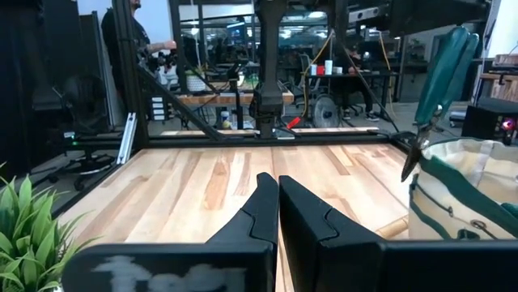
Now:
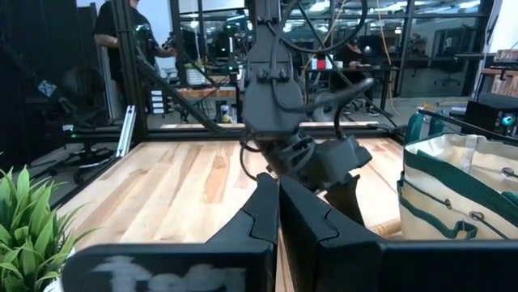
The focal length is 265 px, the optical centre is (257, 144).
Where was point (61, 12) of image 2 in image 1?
[63, 20]
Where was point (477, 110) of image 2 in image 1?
[477, 115]
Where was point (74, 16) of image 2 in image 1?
[77, 25]
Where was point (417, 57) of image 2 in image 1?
[416, 62]
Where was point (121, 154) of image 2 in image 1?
[121, 161]
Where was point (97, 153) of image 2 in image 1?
[98, 160]
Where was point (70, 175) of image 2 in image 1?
[71, 182]
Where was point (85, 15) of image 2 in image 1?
[87, 23]
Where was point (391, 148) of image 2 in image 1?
[391, 153]
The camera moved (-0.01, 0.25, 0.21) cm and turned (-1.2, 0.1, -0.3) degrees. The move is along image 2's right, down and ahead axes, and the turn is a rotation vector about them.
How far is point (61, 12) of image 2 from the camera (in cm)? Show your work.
In image 1: (63, 20)
Lens distortion: small
With the camera's turn undone = (63, 20) rotated by (1.2, -0.1, 0.3) degrees = (61, 12)
Disparity in x = 61 - 61 = 0 px, too small to triangulate
Depth: about 254.4 cm
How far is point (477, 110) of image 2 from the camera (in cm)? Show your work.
In image 1: (477, 115)
Lens distortion: small
With the camera's turn undone = (477, 115) rotated by (1.2, -0.1, 0.3) degrees = (477, 111)
Disparity in y = 111 - 110 = 1 px, too small to triangulate
Depth: about 302.8 cm
